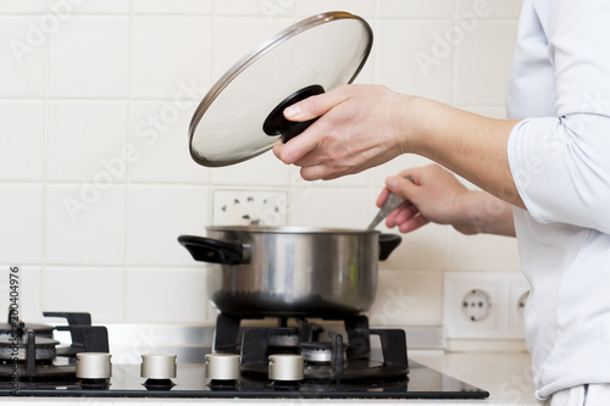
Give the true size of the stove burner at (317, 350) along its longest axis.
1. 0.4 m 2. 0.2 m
2

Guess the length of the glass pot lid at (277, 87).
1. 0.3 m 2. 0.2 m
2

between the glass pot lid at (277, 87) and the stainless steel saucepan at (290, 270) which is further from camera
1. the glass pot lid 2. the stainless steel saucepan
2

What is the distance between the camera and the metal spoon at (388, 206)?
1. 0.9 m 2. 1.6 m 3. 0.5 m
2

